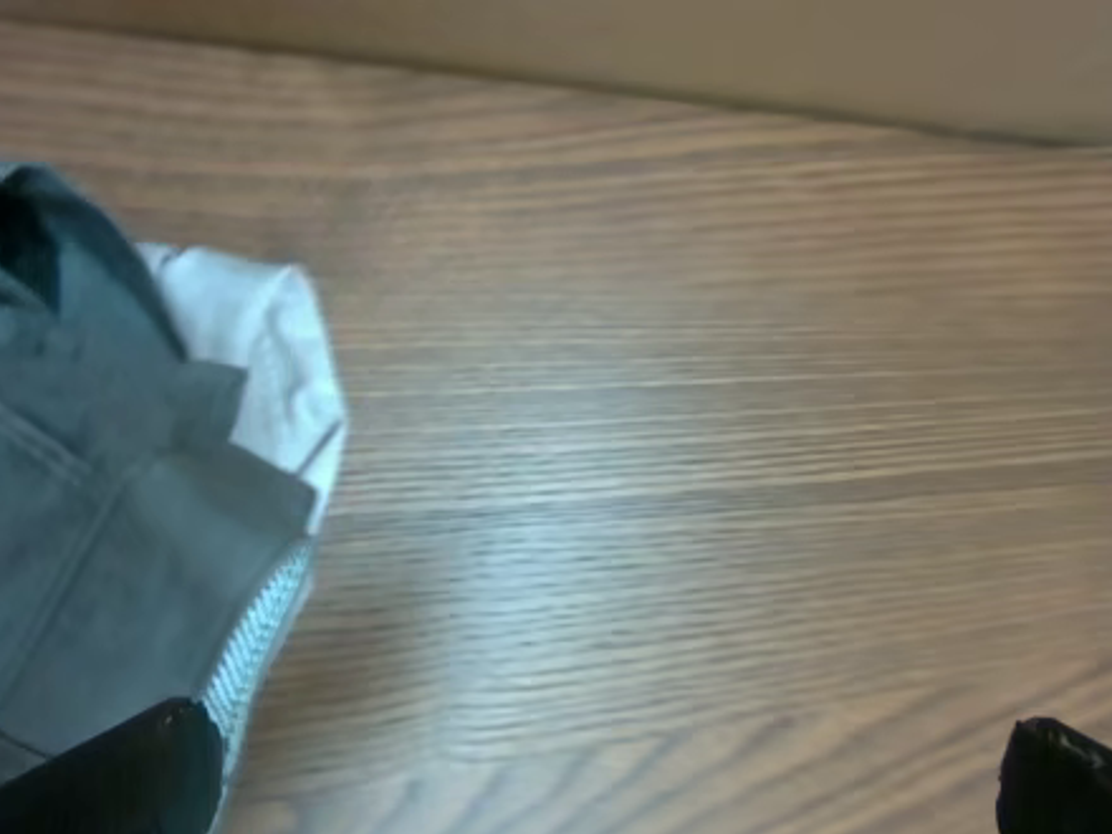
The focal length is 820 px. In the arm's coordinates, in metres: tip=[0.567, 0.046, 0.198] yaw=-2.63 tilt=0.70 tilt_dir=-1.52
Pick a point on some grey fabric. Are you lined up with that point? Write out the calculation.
Grey fabric: at (51, 531)
Spot straight below the gripper: (403, 641)
Offset right in the picture ≈ -0.081 m
Offset up in the picture ≈ 0.029 m
Picture right, in the arm's axes = (cos(yaw), sin(yaw)) = (cos(-2.63), sin(-2.63)) = (-0.872, -0.490)
Picture up, in the arm's axes = (-sin(yaw), cos(yaw)) = (0.490, -0.872)
Move = offset right × picture right + offset up × picture up = -0.081 × (-0.872, -0.490) + 0.029 × (0.490, -0.872) = (0.085, 0.014) m
Goal = tip + move = (0.567, 0.046) + (0.085, 0.014) = (0.652, 0.060) m
Distance to move = √(0.085² + 0.014²) = 0.086 m
Lined up (within 0.02 m)? 0.086 ≥ 0.02, so no
